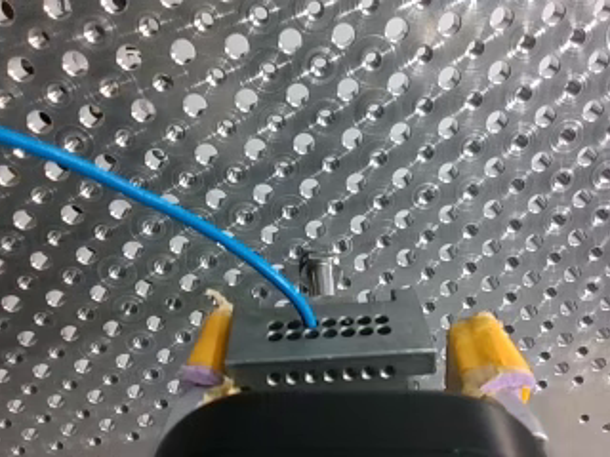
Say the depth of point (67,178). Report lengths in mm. 244 mm
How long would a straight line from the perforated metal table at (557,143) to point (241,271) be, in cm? 15.4 cm
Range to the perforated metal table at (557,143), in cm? 24.9 cm
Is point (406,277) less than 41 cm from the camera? yes
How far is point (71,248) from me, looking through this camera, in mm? 258 mm
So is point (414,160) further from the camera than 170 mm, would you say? yes
